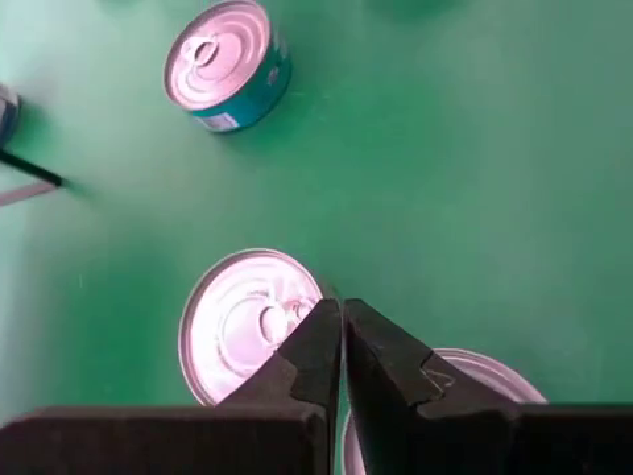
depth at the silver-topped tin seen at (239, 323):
216 mm
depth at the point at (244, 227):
270 mm
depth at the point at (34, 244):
349 mm
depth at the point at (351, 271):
233 mm
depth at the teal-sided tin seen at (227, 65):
276 mm
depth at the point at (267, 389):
61 mm
